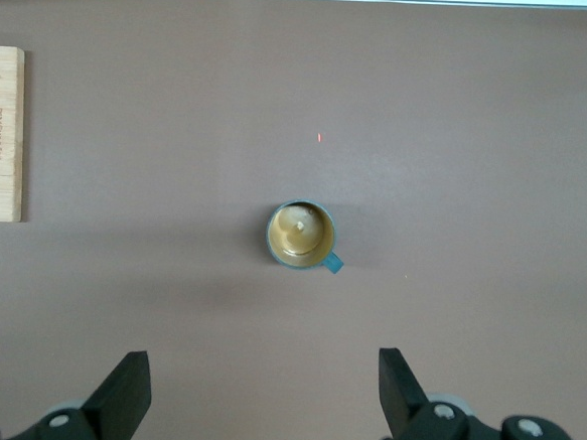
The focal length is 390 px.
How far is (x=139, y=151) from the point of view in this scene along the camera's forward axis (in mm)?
541

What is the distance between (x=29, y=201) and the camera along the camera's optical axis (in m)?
0.542

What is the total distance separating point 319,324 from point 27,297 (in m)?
0.418

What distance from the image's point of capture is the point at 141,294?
21.68 inches

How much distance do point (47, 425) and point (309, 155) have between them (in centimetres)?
47.4

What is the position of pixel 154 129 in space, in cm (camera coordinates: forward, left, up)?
(54.0, 19.4, 12.7)

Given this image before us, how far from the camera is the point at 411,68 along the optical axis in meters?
0.541

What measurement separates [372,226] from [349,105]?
17.2cm

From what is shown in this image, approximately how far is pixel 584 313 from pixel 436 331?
0.216 metres

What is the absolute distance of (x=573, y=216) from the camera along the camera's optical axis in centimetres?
55.3

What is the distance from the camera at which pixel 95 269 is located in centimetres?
54.8

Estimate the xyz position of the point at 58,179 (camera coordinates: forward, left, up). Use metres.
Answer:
(0.541, 0.330, 0.057)

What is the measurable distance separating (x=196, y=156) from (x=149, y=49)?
0.533 ft

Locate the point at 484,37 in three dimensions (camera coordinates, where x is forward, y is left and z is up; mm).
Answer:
(540, -268, 255)

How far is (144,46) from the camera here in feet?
1.754

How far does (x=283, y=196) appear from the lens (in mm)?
547

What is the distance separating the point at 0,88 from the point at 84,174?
15.6 cm

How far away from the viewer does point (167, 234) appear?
54.7 centimetres
